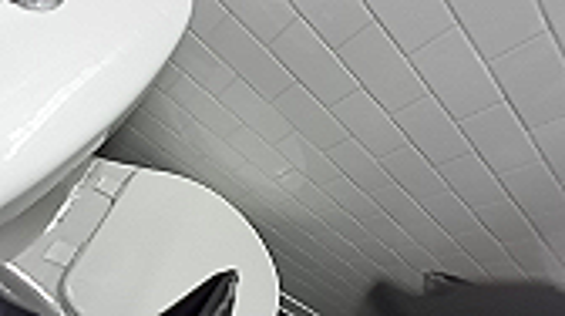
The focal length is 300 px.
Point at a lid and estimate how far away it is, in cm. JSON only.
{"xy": [173, 237], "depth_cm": 62.9}
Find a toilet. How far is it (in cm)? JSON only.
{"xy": [119, 233], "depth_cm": 57.7}
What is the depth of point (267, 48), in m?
0.503
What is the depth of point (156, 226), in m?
0.618
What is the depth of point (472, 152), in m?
0.535
